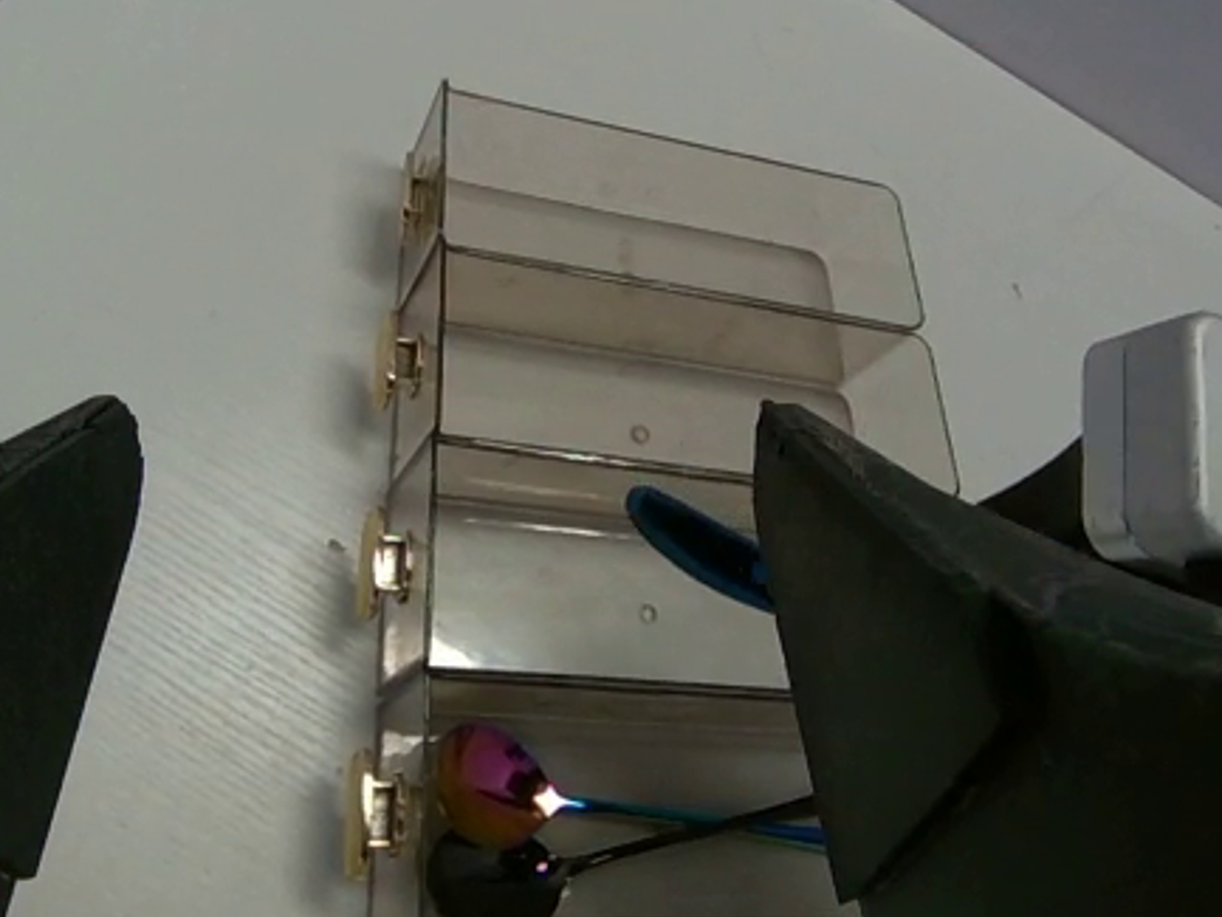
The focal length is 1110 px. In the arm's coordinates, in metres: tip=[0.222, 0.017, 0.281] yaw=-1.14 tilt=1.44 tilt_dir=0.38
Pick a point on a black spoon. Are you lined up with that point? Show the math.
Black spoon: pixel (492, 895)
Going straight down, the gripper lands at: (188, 752)
Gap right in the image ≈ 0.099 m
Gap up in the image ≈ -0.043 m
Image right, in the arm's axes = (cos(yaw), sin(yaw)) = (cos(-1.14), sin(-1.14)) = (0.418, -0.909)
Image up, in the arm's axes = (-sin(yaw), cos(yaw)) = (0.909, 0.418)
Move = gap right · image right + gap up · image up = 0.099 · (0.418, -0.909) + (-0.043) · (0.909, 0.418) = (0.002, -0.108) m
Target = tip + move = (0.222, 0.017) + (0.002, -0.108) = (0.224, -0.091) m
Length of the move = √(0.002² + (-0.108)²) = 0.108 m
Lined up (within 0.02 m)? 0.108 ≥ 0.02, so no
